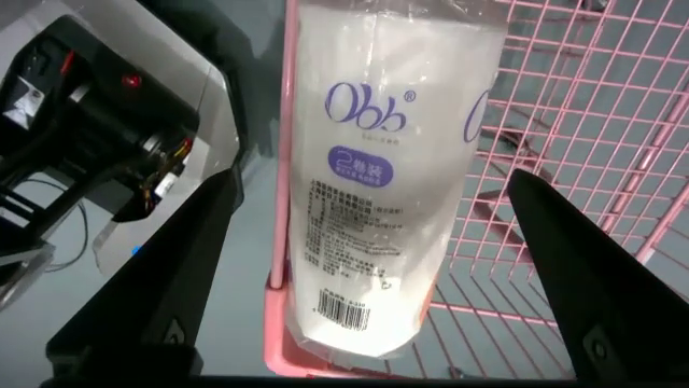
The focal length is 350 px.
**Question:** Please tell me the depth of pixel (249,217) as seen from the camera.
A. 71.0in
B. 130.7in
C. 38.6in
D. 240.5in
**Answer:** C

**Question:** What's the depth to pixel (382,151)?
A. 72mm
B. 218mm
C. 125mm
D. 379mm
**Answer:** C

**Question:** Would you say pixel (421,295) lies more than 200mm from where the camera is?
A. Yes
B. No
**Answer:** B

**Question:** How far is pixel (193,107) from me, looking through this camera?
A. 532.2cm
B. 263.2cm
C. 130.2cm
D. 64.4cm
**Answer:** D

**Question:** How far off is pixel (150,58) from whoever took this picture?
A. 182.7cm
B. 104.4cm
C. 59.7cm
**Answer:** C

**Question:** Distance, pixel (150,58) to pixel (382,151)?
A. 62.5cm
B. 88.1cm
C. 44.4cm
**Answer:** A

